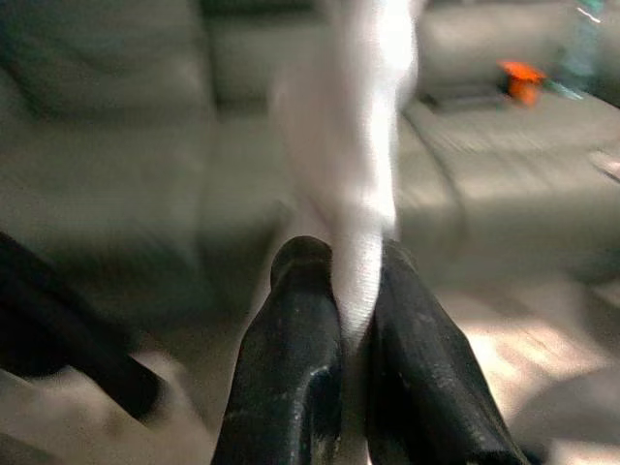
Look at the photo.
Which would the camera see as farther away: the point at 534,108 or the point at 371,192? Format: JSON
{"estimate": "point at 534,108"}
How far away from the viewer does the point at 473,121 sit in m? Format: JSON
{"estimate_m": 0.974}
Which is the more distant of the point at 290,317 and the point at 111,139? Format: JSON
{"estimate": "point at 111,139"}
